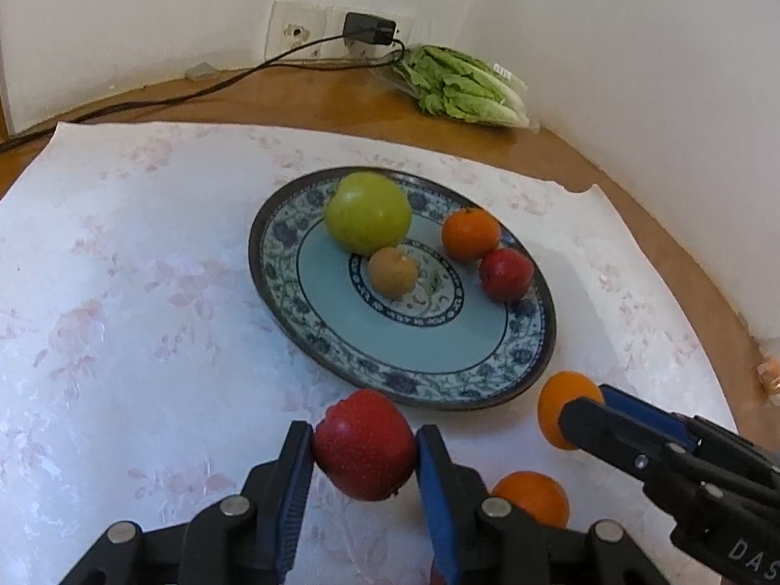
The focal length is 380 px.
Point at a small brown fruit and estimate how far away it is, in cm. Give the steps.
Pixel: (393, 272)
Edge pixels: (370, 257), (412, 288)
Apparent size = √((412 - 370)² + (288 - 257)²) = 52 px
Real size ≈ 2.6 cm
Depth = focal length · real size / apparent size = 380 · 2.6 / 52 = 19.0 cm
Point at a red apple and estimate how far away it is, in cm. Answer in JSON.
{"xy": [365, 446], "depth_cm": 10.2}
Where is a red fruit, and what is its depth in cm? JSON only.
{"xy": [506, 275], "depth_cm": 19.7}
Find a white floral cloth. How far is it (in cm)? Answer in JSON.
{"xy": [96, 315], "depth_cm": 14.9}
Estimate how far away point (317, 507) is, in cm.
13.2
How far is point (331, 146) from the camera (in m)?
0.294
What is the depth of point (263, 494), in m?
0.084
